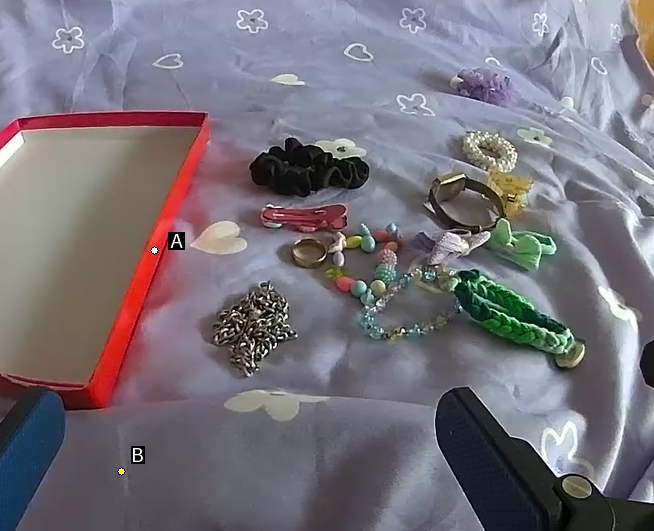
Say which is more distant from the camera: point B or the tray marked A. the tray marked A
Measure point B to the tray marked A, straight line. roughly 14.3 cm
